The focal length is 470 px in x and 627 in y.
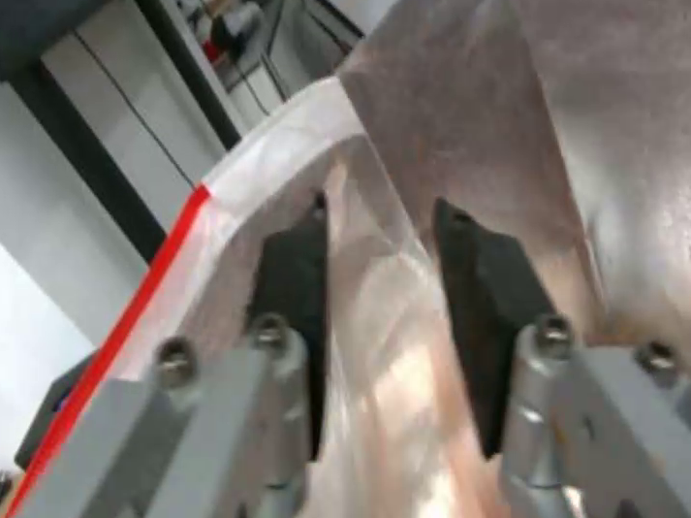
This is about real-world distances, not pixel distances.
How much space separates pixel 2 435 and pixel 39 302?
0.910 ft

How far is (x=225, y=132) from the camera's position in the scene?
1.36 metres

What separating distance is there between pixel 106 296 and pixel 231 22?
4.132ft

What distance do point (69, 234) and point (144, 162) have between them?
0.26 metres

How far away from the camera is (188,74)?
1263mm

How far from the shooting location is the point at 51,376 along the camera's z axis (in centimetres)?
82.2

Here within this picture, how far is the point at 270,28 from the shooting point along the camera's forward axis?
1980 millimetres

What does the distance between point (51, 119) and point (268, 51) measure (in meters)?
1.16

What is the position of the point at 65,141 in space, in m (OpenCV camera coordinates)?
(-0.460, -0.145, 0.762)

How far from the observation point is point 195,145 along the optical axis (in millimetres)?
1284

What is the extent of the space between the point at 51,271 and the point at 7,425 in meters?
0.27

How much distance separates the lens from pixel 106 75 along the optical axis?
1009 mm

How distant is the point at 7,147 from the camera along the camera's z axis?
0.75 metres

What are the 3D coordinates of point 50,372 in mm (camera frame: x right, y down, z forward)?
(-512, 148, 818)

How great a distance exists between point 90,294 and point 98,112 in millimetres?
309

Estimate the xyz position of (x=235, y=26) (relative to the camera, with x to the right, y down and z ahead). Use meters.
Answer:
(-0.446, -0.702, 1.870)

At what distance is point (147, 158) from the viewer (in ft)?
3.46

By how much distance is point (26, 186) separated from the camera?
76.9 centimetres
